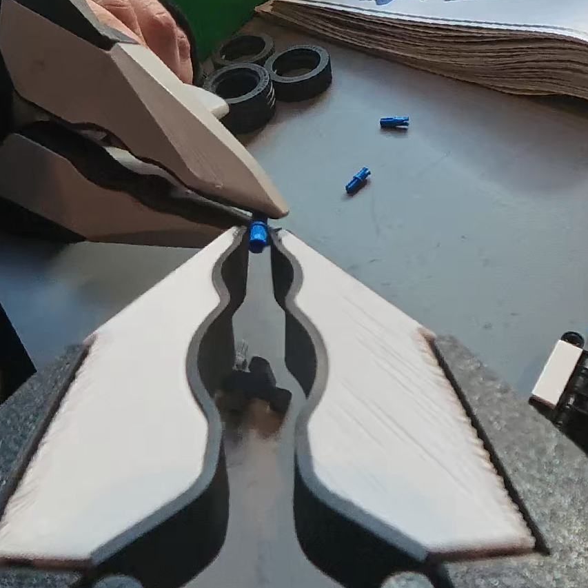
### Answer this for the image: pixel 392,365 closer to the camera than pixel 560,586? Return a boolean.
false

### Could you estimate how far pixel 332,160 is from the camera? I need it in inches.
12.2 in

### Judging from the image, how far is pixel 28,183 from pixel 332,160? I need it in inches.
7.0 in

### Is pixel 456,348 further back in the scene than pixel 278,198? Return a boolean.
false

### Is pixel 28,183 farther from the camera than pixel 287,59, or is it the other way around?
pixel 287,59

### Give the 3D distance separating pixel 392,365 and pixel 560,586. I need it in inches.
1.5 in

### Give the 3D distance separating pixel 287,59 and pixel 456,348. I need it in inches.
12.3 in

